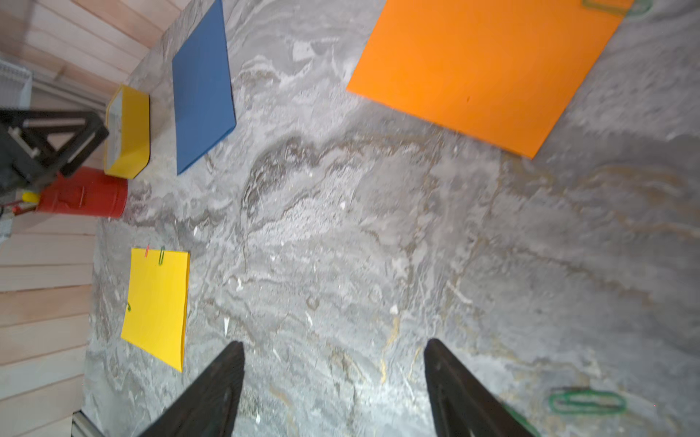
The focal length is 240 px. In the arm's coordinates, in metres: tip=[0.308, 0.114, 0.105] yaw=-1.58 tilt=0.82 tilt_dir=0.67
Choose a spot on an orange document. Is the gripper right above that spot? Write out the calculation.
Orange document: at (482, 67)
Where the gripper would land: (412, 310)
Offset right in the image ≈ 0.054 m
Offset up in the image ≈ 0.149 m
Image right, in the arm's axes = (cos(yaw), sin(yaw)) = (cos(-1.58), sin(-1.58)) = (-0.009, -1.000)
Image up, in the arm's axes = (-sin(yaw), cos(yaw)) = (1.000, -0.009)
Move = offset right * image right + offset up * image up = 0.054 * (-0.009, -1.000) + 0.149 * (1.000, -0.009) = (0.149, -0.055) m
Target = tip + move = (0.308, 0.114) + (0.149, -0.055) = (0.457, 0.059) m
Distance to move = sqrt(0.149^2 + (-0.055)^2) = 0.159 m
Lined up (within 0.02 m)? 0.159 >= 0.02, so no
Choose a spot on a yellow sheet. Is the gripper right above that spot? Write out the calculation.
Yellow sheet: at (156, 307)
Where the gripper would land: (412, 310)
Offset right in the image ≈ -0.403 m
Offset up in the image ≈ -0.043 m
Image right, in the arm's axes = (cos(yaw), sin(yaw)) = (cos(-1.58), sin(-1.58)) = (-0.009, -1.000)
Image up, in the arm's axes = (-sin(yaw), cos(yaw)) = (1.000, -0.009)
Move = offset right * image right + offset up * image up = -0.403 * (-0.009, -1.000) + (-0.043) * (1.000, -0.009) = (-0.039, 0.403) m
Target = tip + move = (0.308, 0.114) + (-0.039, 0.403) = (0.269, 0.517) m
Distance to move = sqrt((-0.039)^2 + 0.403^2) = 0.405 m
Lined up (within 0.02 m)? 0.405 >= 0.02, so no
